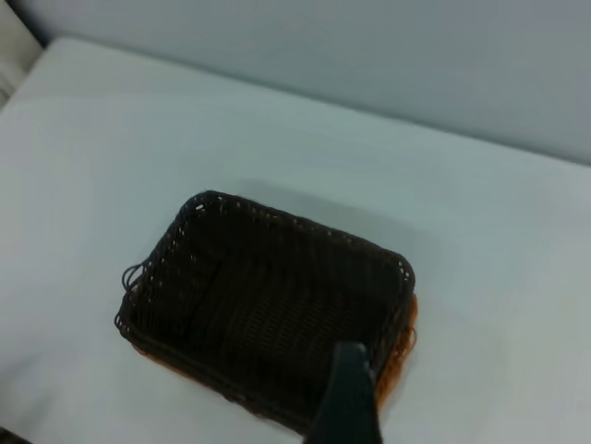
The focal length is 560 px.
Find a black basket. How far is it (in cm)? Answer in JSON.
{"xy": [243, 300], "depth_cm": 72.4}
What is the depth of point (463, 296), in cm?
69.9
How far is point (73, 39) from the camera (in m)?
1.005
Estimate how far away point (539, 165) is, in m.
0.757
